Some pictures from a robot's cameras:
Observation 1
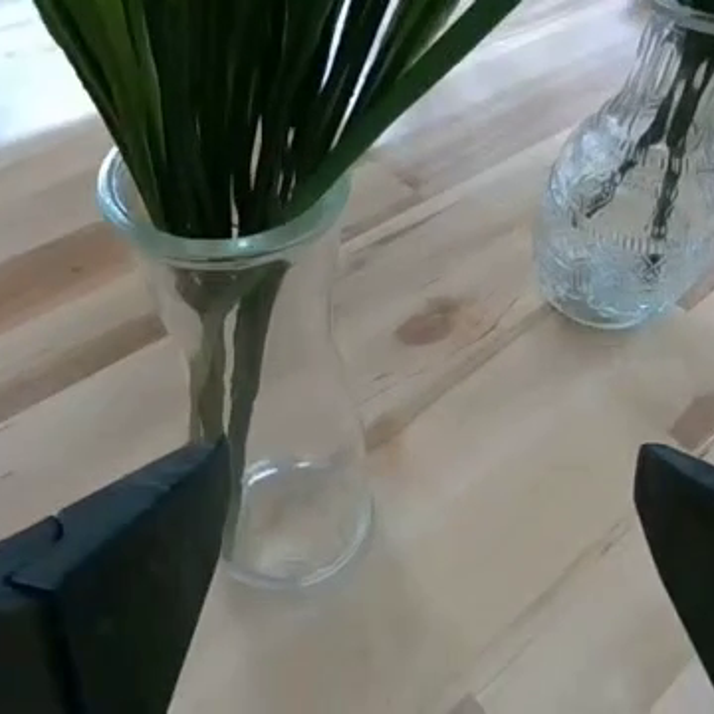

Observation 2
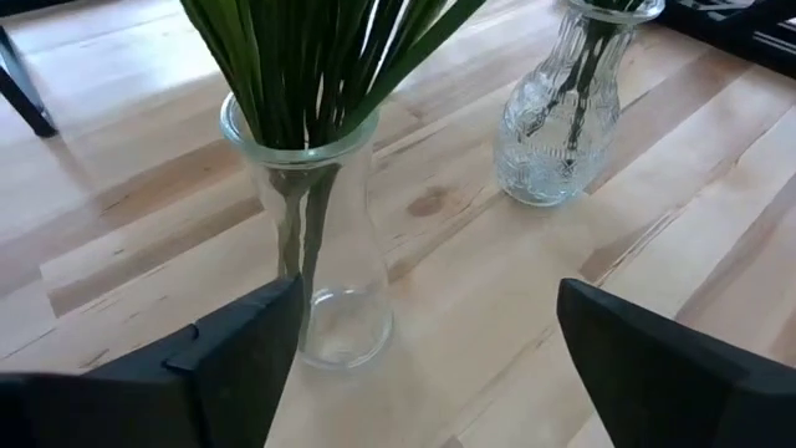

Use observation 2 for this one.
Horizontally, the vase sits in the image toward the right.
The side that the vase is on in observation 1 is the right.
